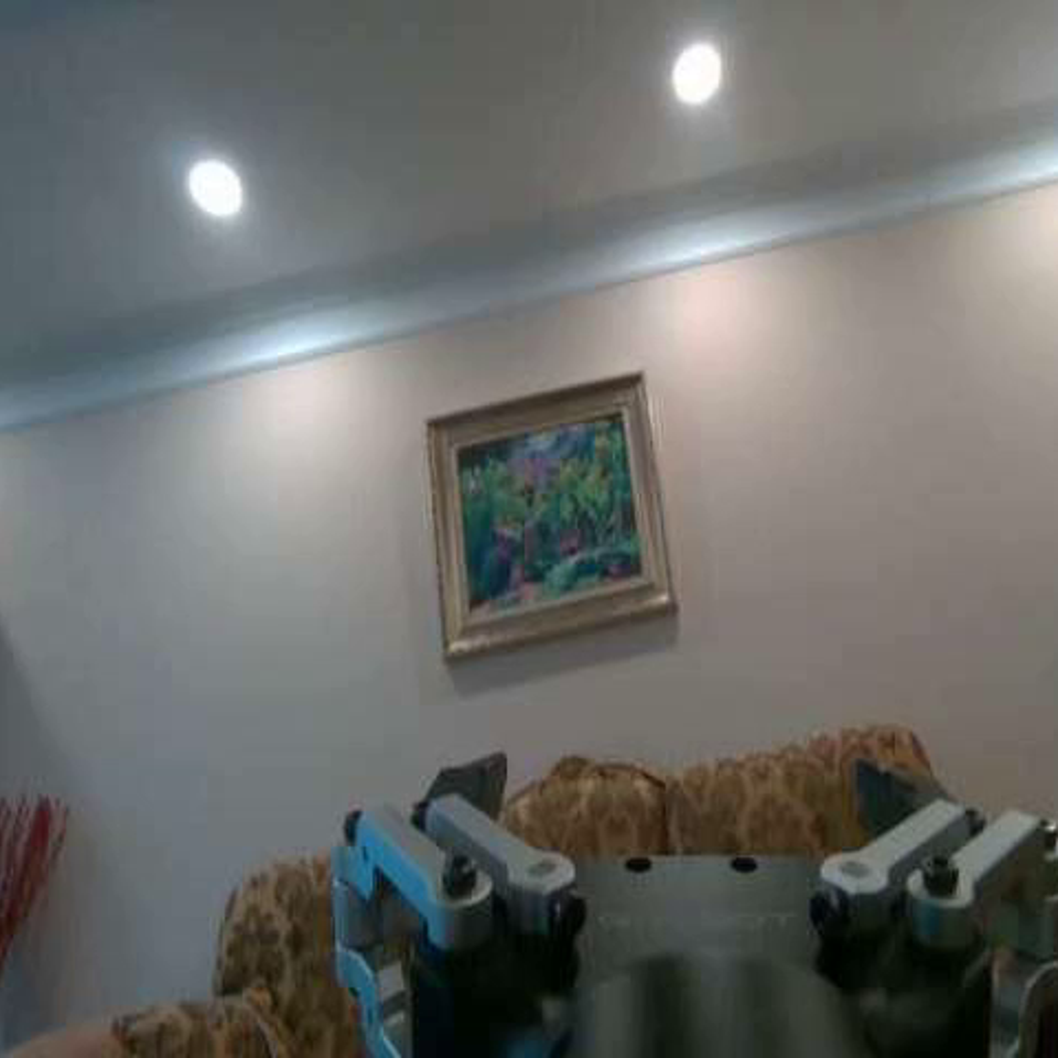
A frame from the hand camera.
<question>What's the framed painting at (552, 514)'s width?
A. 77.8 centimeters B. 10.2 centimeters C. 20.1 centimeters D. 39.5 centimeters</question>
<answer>A</answer>
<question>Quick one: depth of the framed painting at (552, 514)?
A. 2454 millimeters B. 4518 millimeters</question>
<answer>A</answer>
